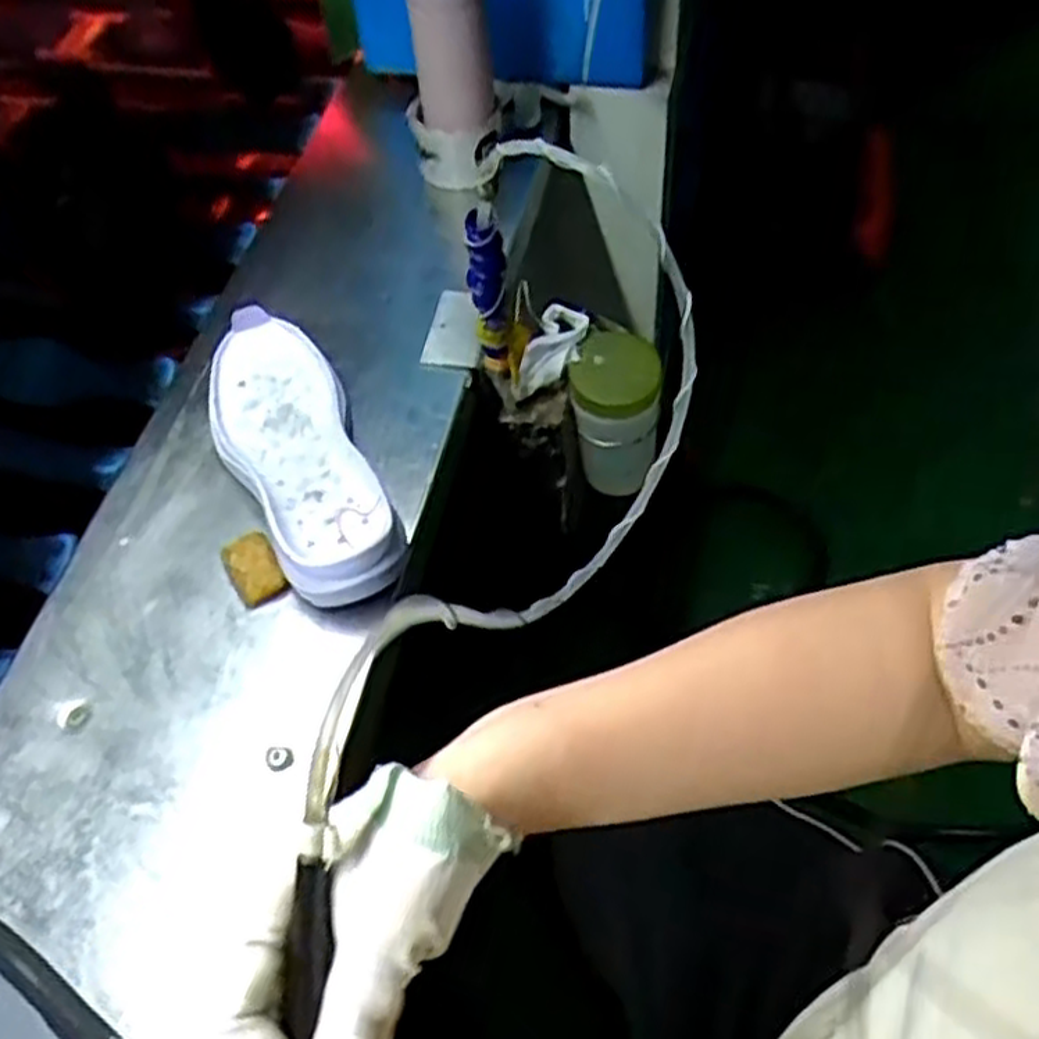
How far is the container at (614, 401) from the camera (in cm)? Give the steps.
Edges: (614, 326), (614, 496)
Physical span ≈ 15.3 cm
Span in pixels = 496 - 326 = 170 px
Focal length ≈ 970 px
Distance = focal length × physical span / span in pixels = 970 × 15.3 / 170 = 87.3 cm
